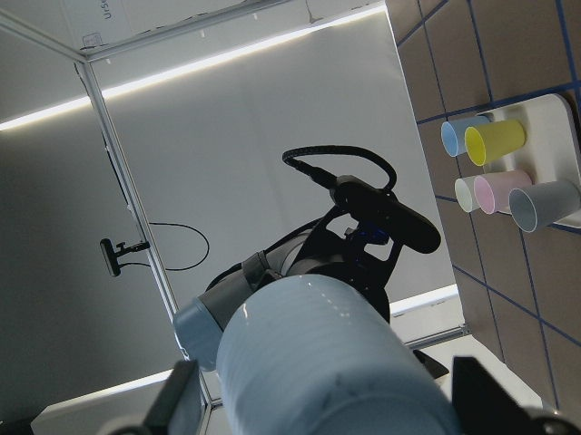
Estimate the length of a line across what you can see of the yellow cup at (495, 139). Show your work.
Real span ≈ 6.6 cm
Endpoints: (492, 122), (499, 158)
Span in pixels = √((499 − 492)² + (158 − 122)²) = 37 px
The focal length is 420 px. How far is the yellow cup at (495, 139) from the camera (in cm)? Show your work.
Distance = focal length × real span ÷ span in pixels = 420 × 6.6 ÷ 37 = 74.9 cm
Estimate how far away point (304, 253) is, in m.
0.351
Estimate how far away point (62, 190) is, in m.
2.453
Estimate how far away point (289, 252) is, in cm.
40.3
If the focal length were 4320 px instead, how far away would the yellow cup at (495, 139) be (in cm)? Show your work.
Distance = focal length × real span ÷ span in pixels = 4320 × 6.6 ÷ 37 = 770.6 cm
